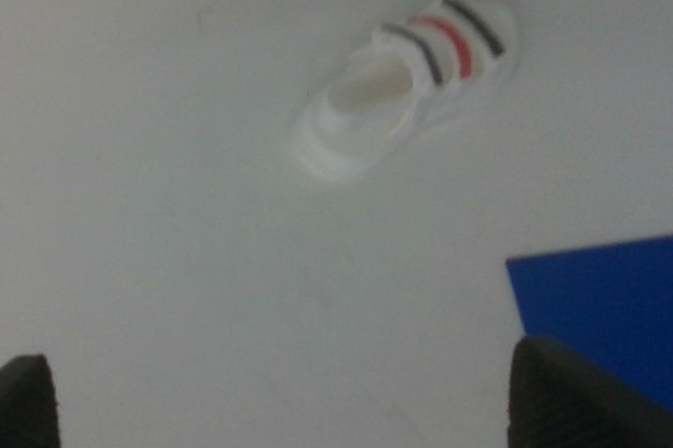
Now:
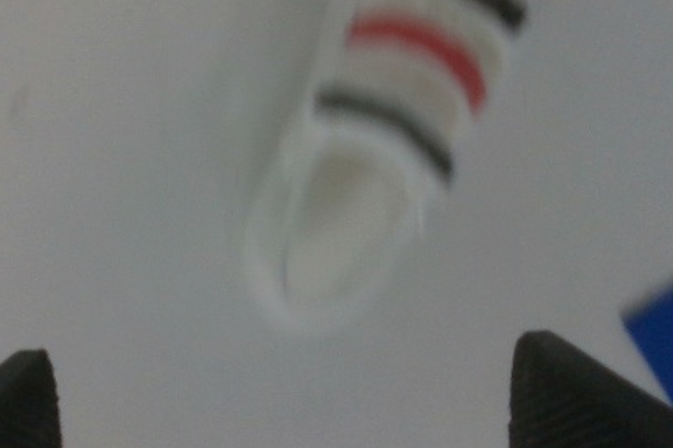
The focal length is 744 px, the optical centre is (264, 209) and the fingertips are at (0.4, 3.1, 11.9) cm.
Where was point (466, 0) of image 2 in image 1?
[475, 32]
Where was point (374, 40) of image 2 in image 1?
[423, 23]
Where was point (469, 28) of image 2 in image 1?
[473, 42]
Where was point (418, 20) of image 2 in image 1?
[449, 24]
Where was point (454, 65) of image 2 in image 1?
[460, 51]
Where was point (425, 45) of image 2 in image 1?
[448, 34]
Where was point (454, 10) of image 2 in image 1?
[468, 32]
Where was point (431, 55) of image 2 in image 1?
[450, 40]
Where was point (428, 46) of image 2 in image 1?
[450, 36]
